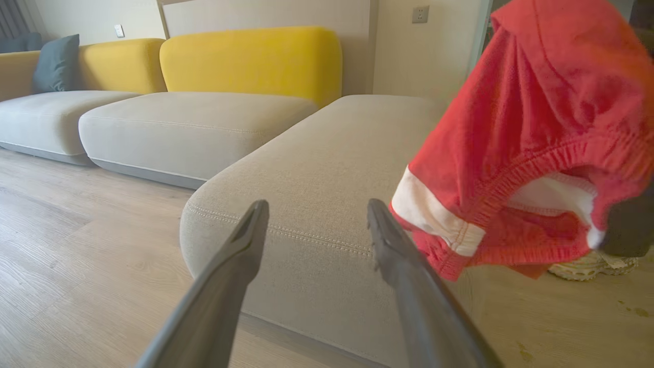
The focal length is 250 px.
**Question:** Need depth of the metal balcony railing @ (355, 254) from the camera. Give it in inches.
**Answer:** no metal balcony railing in this image

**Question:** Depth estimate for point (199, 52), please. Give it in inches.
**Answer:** 54.9

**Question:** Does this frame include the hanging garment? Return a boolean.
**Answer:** true

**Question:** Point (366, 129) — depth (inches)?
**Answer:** 28.0

